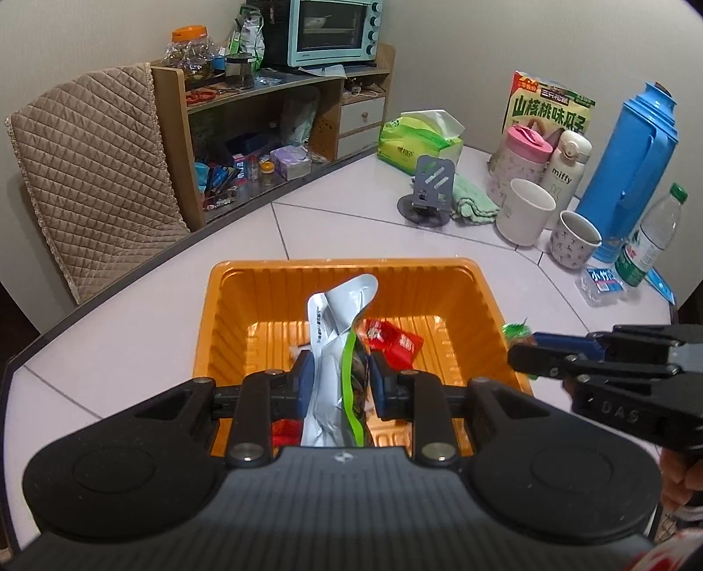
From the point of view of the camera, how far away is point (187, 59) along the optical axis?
2.356 feet

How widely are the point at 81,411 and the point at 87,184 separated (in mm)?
719

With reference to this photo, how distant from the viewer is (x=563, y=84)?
780 millimetres

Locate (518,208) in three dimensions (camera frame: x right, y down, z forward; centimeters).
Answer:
(26.3, -10.5, 43.7)

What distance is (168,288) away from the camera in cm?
35.8

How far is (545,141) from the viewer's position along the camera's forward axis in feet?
1.617

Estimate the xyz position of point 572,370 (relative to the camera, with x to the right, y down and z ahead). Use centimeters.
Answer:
(12.5, 5.1, 14.2)

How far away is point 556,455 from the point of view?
1.98 inches

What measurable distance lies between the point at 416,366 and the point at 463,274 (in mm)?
109

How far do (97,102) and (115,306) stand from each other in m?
0.651

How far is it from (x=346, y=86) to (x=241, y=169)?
0.533 m

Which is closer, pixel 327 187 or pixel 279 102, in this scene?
pixel 327 187

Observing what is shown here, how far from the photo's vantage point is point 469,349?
314 mm

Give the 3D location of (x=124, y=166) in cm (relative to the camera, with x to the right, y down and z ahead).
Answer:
(-61.3, -31.0, 72.7)

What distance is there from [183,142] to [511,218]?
763 mm

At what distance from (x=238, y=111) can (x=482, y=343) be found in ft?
4.135

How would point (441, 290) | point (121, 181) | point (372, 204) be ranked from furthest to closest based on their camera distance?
point (121, 181), point (372, 204), point (441, 290)

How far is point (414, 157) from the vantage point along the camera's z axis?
0.564m

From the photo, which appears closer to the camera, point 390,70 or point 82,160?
point 82,160

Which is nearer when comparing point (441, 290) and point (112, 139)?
point (441, 290)

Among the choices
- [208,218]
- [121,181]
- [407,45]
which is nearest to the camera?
[121,181]

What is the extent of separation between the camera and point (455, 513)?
4.2 cm

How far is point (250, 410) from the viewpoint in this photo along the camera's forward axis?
77mm
